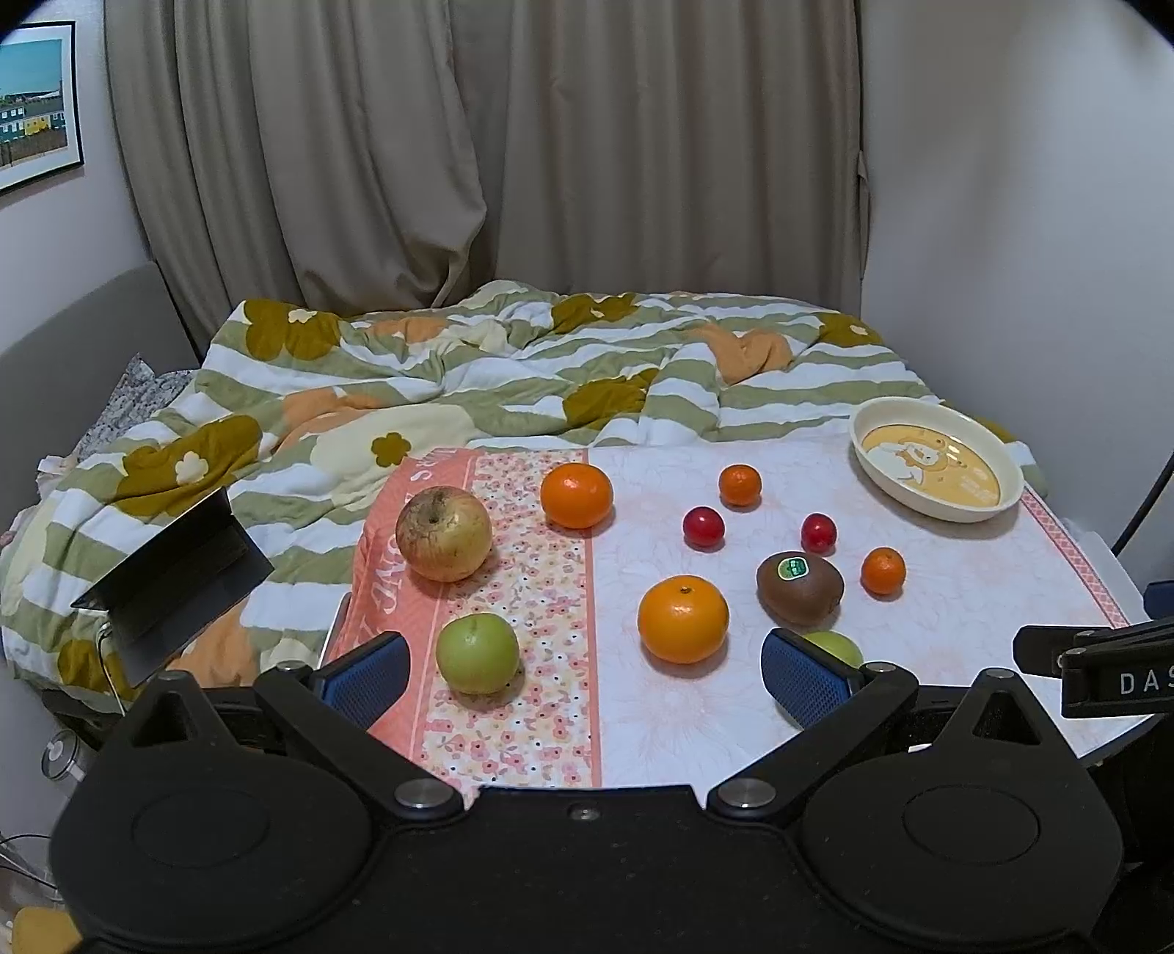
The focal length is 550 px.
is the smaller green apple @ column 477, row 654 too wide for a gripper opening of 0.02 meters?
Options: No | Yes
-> Yes
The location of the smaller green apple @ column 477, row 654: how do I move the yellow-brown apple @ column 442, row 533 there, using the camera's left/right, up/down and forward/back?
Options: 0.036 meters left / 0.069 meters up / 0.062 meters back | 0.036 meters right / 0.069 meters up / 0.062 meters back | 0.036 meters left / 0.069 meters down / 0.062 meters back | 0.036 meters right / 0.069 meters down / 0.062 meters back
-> 0.036 meters right / 0.069 meters down / 0.062 meters back
